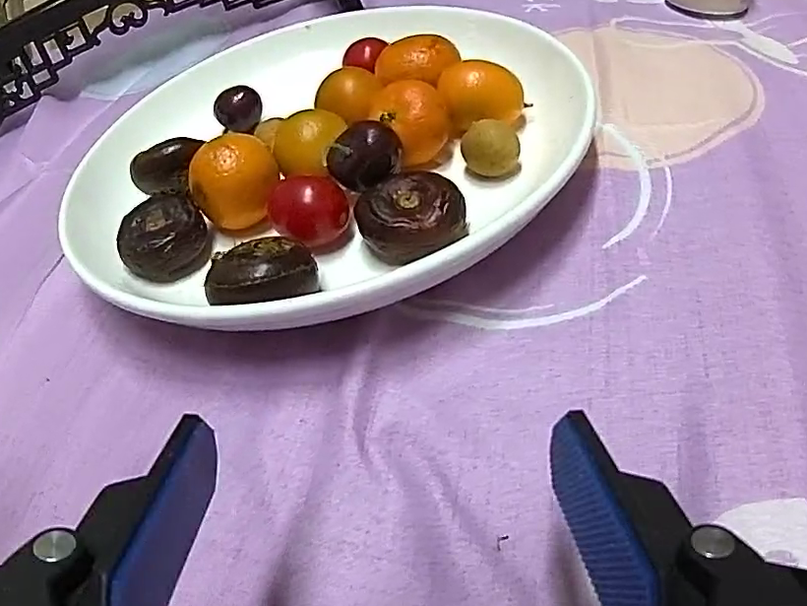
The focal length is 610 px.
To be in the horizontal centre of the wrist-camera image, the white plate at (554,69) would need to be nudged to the left.
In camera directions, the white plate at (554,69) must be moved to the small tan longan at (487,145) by 3.9cm to the left, 4.5cm down and 3.0cm back.
